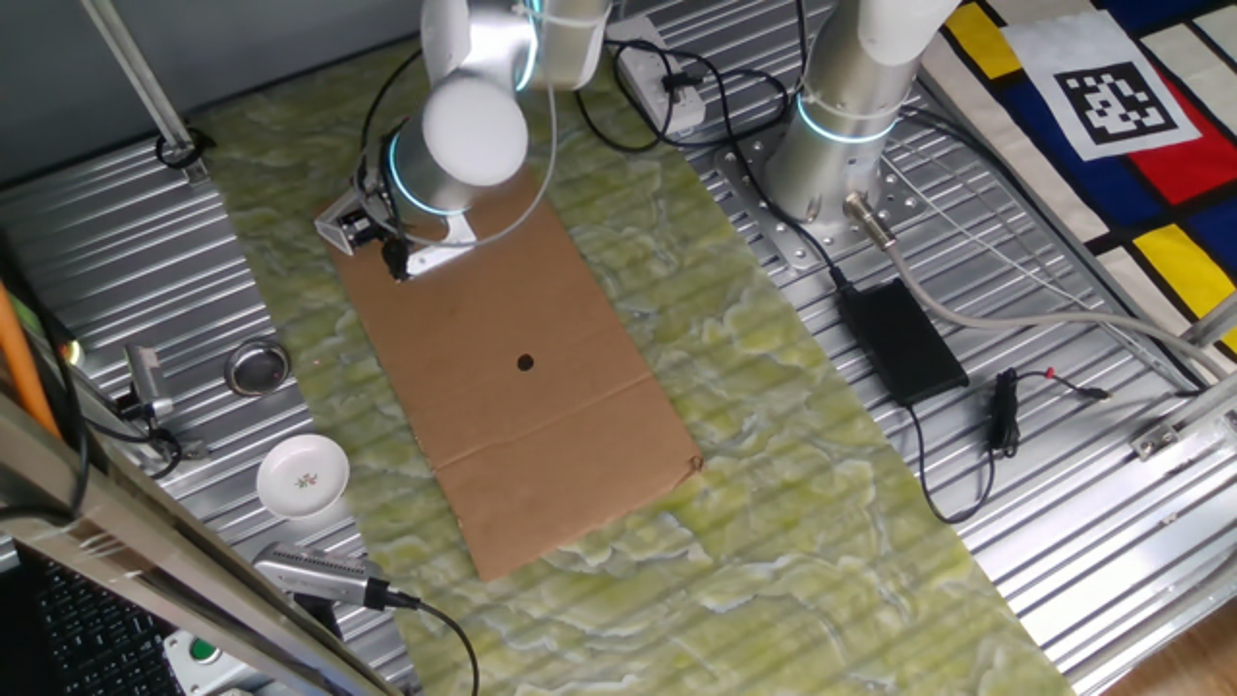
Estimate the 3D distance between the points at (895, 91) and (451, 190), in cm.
53.6
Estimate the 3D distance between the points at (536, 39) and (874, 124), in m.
0.45
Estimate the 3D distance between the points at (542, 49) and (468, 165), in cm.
16.9
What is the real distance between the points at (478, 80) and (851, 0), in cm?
42.4
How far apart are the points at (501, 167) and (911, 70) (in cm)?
52.0
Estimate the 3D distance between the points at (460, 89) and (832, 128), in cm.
51.6
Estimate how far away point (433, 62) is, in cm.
83.9
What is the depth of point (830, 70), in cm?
102.3
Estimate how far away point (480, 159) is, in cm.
76.1
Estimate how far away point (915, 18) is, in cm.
92.0
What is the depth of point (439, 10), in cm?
81.6
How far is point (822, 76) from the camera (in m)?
1.04
